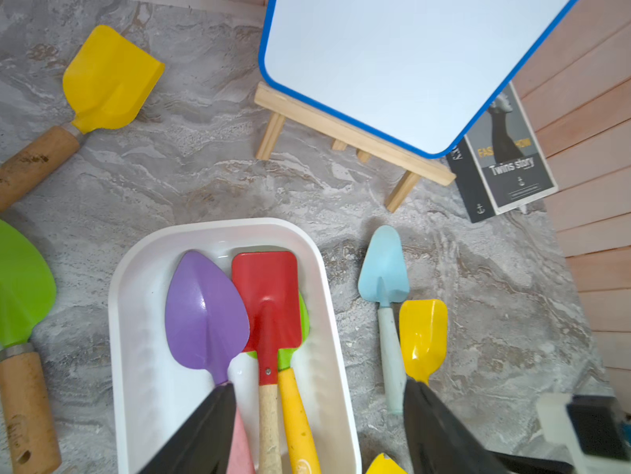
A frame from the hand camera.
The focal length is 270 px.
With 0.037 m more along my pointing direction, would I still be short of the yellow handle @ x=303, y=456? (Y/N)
Y

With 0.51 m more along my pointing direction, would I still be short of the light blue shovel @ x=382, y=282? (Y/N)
N

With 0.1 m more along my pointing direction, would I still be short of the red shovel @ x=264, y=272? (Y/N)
Y

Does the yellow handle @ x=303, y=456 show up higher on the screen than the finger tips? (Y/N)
N.

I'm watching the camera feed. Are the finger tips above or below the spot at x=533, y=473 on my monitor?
In the shot, the finger tips are above the spot at x=533, y=473.

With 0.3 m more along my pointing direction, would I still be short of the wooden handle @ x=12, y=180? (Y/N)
N

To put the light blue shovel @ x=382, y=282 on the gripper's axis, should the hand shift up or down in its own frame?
Move the gripper down.

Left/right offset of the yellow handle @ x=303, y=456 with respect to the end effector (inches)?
My estimate is 0.5 in to the left.

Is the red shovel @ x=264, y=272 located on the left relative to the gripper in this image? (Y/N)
Y

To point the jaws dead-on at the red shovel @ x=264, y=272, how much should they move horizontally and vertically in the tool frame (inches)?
Shift 2.1 in to the left and 2.2 in down.

